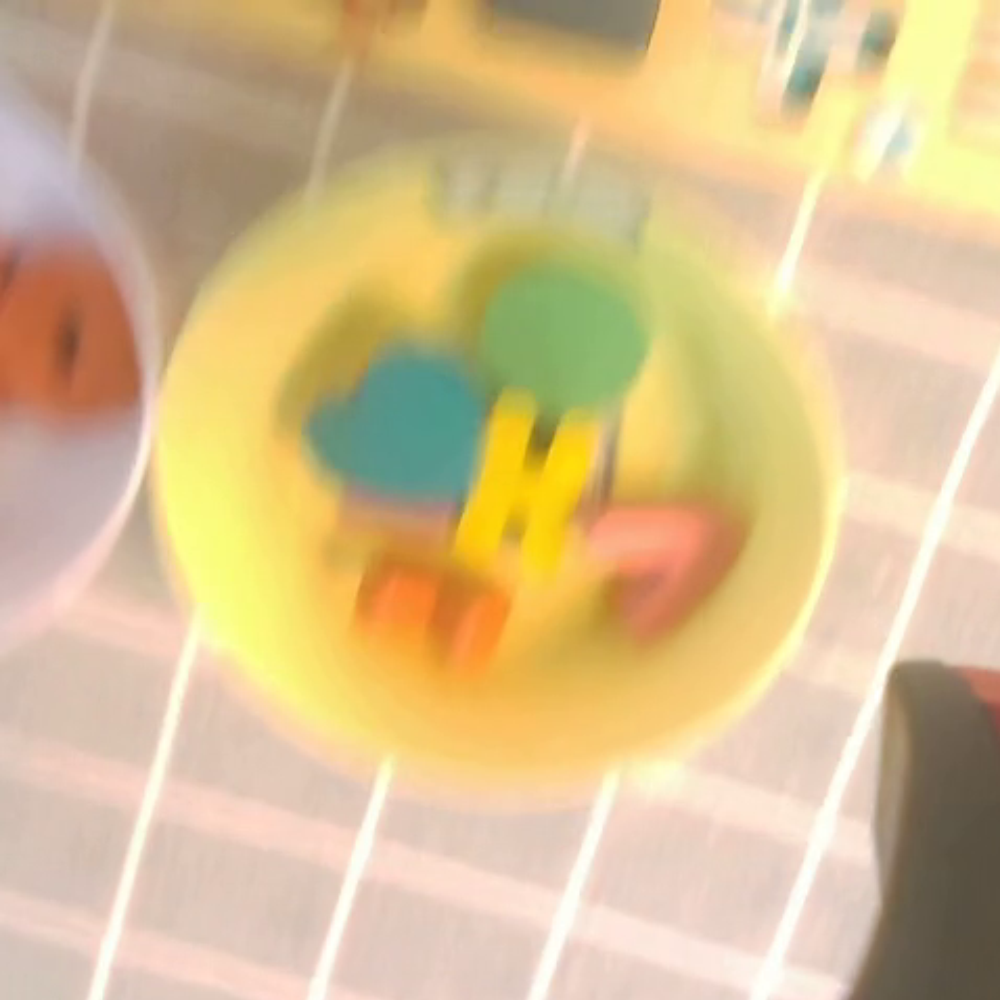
- I'm curious how wide the teal heart at (402, 438) is. Report lengths in mm.
= 31
